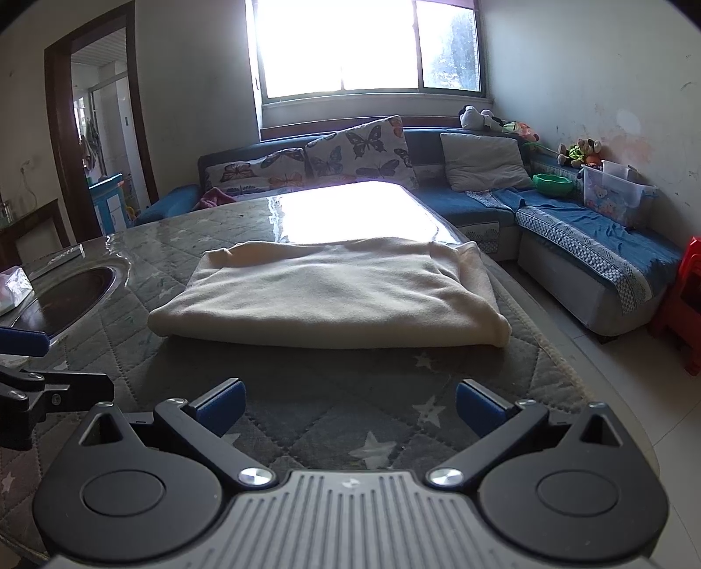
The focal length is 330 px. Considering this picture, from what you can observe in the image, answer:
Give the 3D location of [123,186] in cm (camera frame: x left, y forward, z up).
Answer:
(285.2, 317.4, 147.9)

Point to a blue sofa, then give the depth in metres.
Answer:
(546, 210), 1.417 metres

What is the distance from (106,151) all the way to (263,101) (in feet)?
8.218

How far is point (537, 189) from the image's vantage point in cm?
167.5

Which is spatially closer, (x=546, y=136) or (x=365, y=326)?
(x=365, y=326)

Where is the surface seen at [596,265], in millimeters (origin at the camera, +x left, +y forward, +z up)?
(-983, 1023, 155)

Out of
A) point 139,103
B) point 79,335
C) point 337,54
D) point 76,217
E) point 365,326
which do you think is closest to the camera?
point 365,326

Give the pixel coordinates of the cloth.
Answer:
(333, 293)

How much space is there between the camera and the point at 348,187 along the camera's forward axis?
0.648 meters

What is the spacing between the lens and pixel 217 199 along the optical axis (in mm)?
1548

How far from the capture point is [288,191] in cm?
170.0

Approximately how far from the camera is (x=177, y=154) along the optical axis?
1.783 m

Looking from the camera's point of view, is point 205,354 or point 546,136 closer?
point 205,354

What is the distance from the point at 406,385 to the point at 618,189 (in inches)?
71.64

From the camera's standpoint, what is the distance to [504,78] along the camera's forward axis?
7.011 ft

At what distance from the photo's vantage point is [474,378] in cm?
20.1

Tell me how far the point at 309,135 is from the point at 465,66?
1.843 metres

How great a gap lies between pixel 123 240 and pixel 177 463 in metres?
0.695

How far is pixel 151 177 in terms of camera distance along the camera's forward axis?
181.3 cm
